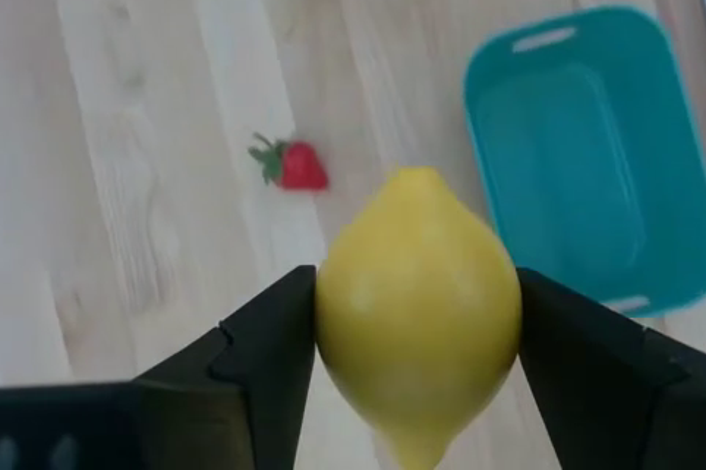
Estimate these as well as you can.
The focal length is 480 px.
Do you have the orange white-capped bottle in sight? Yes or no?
no

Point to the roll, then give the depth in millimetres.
I don't see any roll in this image.

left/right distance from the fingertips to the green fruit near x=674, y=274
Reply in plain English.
No green fruit in view, so I can't say.

